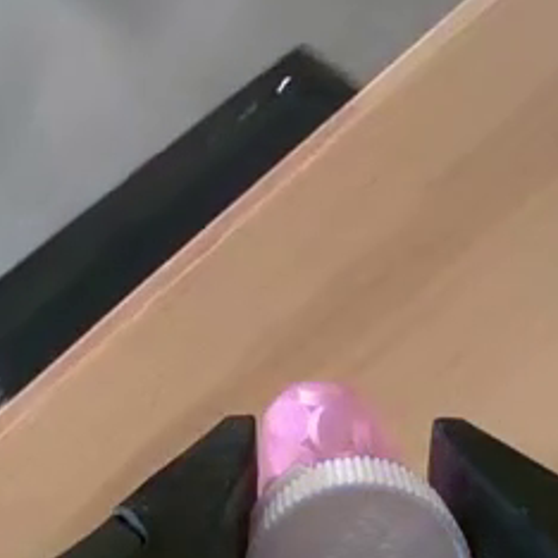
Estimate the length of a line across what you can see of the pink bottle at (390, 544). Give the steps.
Real size ≈ 2.4 cm
Edges: (250, 530), (468, 553)
Size in the image = √((468 − 250)² + (553 − 530)²) = 219 px
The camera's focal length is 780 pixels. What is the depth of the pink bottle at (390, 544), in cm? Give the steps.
Depth = focal length × real size ÷ size in the image = 780 × 2.4 ÷ 219 = 8.5 cm
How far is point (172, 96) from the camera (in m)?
1.279
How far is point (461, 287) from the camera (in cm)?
23.4
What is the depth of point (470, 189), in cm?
24.0
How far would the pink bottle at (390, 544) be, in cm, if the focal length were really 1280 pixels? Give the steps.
Depth = focal length × real size ÷ size in the image = 1280 × 2.4 ÷ 219 = 14.0 cm
